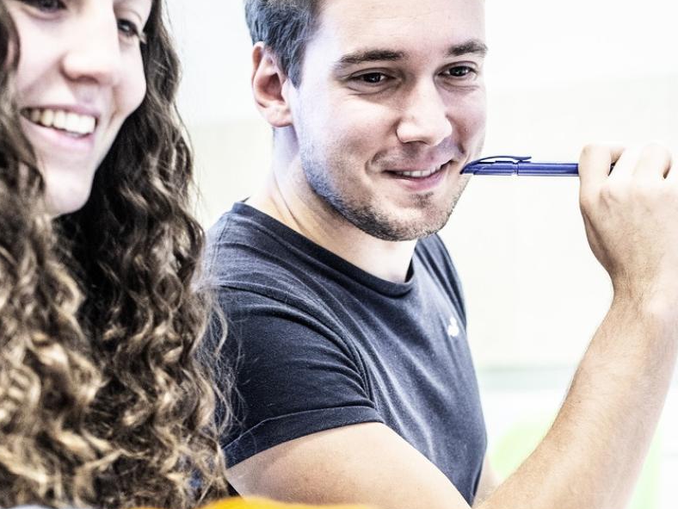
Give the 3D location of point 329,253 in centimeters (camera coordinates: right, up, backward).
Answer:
(-1, 0, -119)

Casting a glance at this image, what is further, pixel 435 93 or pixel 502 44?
pixel 502 44

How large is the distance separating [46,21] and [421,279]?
731 mm

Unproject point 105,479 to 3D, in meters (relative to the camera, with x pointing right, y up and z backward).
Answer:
(-0.15, -0.14, -0.73)

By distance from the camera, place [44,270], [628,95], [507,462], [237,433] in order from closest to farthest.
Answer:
1. [44,270]
2. [237,433]
3. [507,462]
4. [628,95]

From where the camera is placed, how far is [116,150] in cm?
88

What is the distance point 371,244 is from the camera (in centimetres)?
125

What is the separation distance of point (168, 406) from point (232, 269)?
35 cm

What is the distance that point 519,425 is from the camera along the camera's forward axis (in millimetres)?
3813

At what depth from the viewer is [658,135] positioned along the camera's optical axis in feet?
14.1

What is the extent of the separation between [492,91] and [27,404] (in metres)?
3.95

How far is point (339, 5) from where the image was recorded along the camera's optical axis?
3.91 ft

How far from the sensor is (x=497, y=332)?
14.5 feet

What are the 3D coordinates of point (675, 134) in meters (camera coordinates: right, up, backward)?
(1.23, 0.44, -4.27)

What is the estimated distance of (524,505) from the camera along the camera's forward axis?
0.95 m

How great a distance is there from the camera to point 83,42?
701mm

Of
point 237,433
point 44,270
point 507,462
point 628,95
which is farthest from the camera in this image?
point 628,95

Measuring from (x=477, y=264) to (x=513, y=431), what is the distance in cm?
87

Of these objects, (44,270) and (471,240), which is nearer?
(44,270)

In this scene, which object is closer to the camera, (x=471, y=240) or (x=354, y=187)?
(x=354, y=187)

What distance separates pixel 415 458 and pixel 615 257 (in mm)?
275

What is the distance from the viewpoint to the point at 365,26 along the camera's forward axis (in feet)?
3.85

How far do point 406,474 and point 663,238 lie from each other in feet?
1.08
